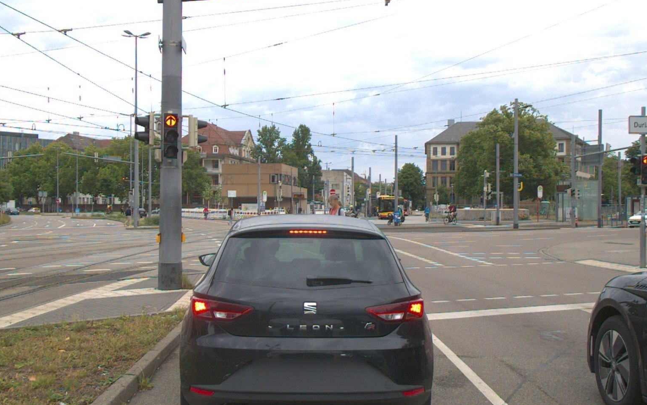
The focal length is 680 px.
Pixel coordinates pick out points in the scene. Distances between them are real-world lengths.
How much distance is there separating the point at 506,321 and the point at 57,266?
13.6 metres

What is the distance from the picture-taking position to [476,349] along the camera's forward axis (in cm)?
770

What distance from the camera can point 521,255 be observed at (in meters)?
24.8

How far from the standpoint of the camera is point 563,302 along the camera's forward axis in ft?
39.7

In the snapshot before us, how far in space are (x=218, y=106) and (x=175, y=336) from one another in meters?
20.7

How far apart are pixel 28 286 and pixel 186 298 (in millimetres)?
4499

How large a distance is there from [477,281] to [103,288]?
27.0 ft

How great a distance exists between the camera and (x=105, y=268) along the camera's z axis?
18390 mm

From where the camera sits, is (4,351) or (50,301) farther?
(50,301)

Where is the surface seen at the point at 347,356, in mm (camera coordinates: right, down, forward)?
(146, 884, 4136)

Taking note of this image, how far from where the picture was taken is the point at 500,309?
10.9 metres

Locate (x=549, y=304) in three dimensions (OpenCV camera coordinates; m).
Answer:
(3.84, 1.66, 11.74)

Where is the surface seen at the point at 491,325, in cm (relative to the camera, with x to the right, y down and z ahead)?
(230, 161, 942)

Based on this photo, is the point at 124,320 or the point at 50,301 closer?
the point at 124,320

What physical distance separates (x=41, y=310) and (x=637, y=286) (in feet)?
27.6

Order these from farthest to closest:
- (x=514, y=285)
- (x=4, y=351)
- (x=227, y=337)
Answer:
(x=514, y=285), (x=4, y=351), (x=227, y=337)

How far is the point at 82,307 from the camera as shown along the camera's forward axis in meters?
10.6

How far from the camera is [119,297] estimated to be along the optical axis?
38.7 feet

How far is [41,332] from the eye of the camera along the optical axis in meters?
7.96

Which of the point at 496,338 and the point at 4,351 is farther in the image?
the point at 496,338

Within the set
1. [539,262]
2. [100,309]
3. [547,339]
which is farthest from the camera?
[539,262]

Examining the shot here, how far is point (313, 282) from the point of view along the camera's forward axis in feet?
13.9

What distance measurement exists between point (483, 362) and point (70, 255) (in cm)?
1985
